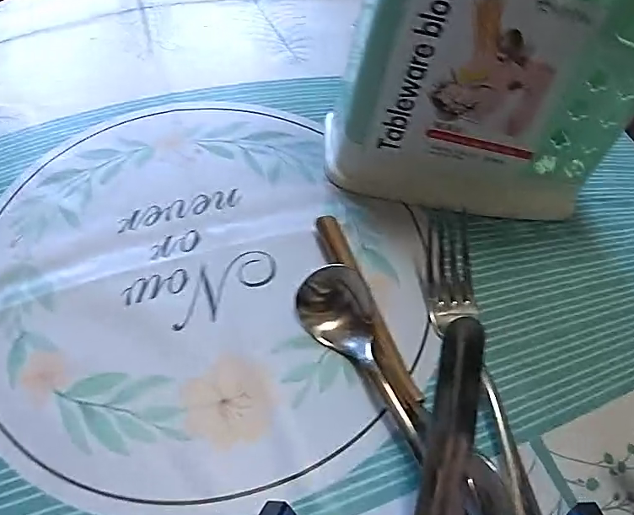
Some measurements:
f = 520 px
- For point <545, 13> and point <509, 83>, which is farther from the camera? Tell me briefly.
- Point <509, 83>, I'd say.
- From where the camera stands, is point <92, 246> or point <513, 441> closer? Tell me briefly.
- Point <513, 441> is nearer.
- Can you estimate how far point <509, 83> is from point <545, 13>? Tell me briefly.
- Approximately 0.034 m.
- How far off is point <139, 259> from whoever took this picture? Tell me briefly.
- 0.200 m or so.
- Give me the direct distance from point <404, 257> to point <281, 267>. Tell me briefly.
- ~0.053 m
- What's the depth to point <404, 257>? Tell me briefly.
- It's about 0.219 m away.
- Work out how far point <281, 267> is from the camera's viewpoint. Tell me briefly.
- About 0.206 m.
